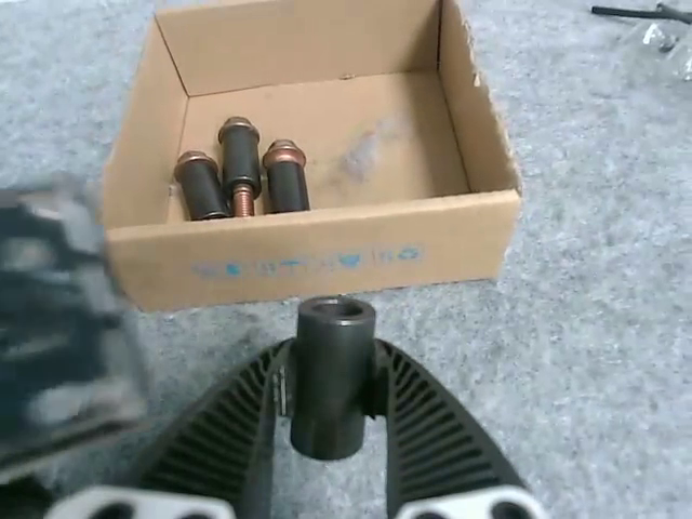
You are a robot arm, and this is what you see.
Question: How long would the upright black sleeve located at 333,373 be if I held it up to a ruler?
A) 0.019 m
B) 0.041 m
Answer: B)

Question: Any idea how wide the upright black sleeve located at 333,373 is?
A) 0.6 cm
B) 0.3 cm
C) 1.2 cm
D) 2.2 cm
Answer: D)

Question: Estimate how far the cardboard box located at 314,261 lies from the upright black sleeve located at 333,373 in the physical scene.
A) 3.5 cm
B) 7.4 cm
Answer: B)

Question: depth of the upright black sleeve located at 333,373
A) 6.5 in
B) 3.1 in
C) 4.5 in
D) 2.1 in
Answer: C)

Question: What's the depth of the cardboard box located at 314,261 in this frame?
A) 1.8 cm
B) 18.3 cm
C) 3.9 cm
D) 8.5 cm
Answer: B)

